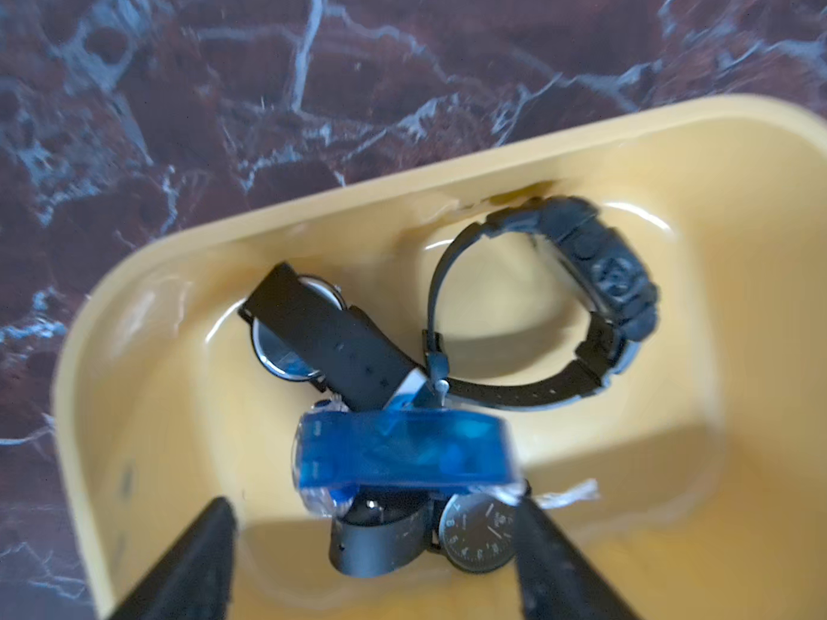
[INFO] the black round-faced watch at pixel <597, 257> L-R distance from jaws: right by 0.069 m
[INFO] offset from gripper axis to the round-dial watch at pixel <477, 521>: right by 0.042 m / down by 0.066 m
[INFO] jaw tips to the shallow yellow plastic storage box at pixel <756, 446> forward along the gripper's pointing direction: 0.055 m
